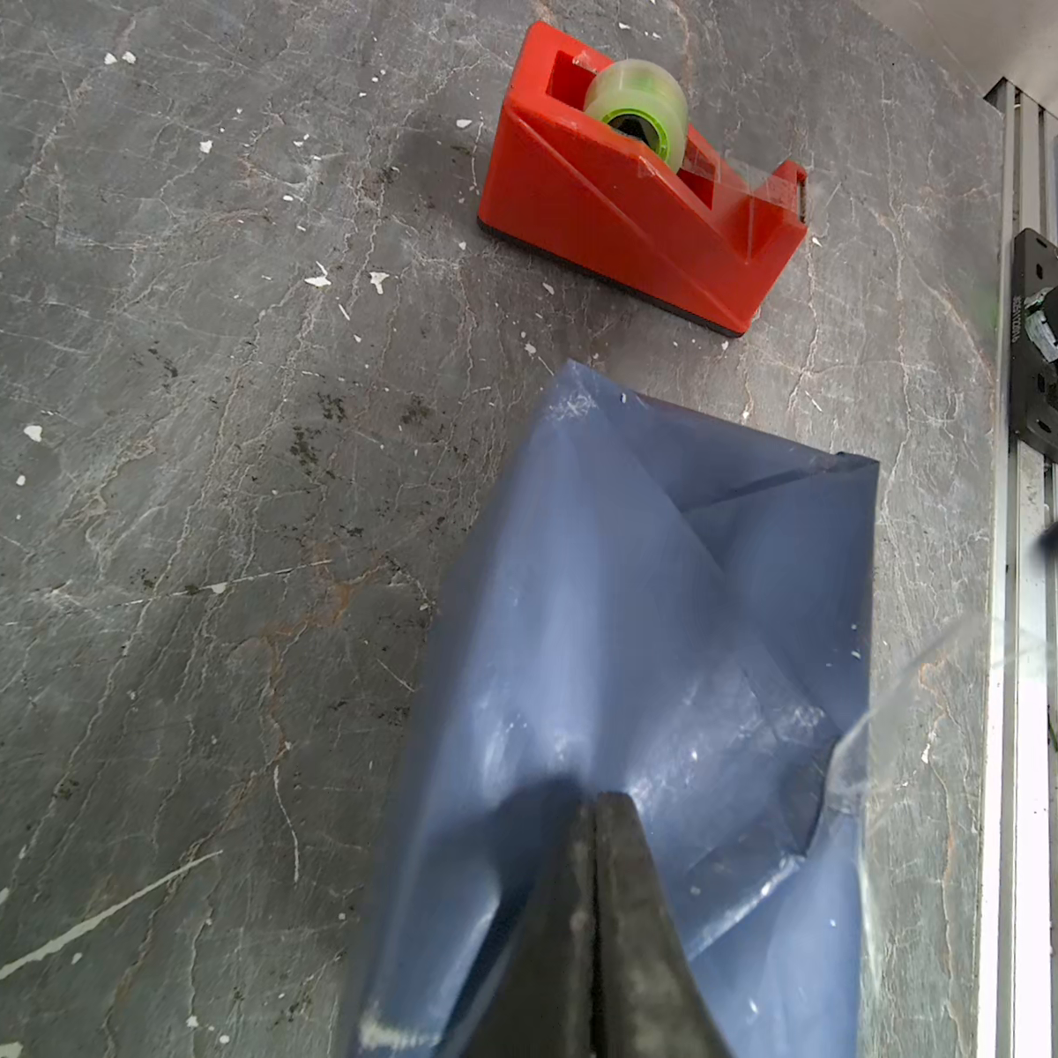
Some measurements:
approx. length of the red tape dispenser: 143 mm.
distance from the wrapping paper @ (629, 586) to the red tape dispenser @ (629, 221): 219 mm.
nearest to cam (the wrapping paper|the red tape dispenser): The wrapping paper.
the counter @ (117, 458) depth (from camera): 203 mm.
